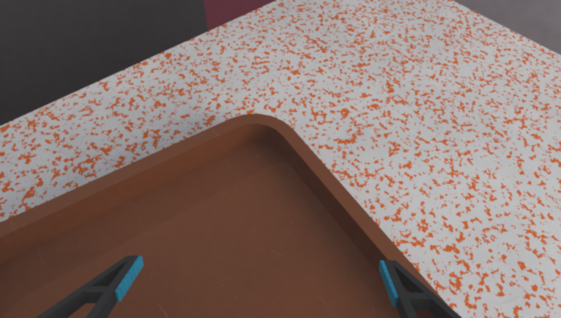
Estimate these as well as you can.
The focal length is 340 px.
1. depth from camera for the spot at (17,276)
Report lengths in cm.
13.7
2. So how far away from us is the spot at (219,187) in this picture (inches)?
6.5
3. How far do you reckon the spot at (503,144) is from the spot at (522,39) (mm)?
113
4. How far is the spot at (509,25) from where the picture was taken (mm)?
450
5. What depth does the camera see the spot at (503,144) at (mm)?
193
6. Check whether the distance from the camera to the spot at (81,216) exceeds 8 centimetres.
yes
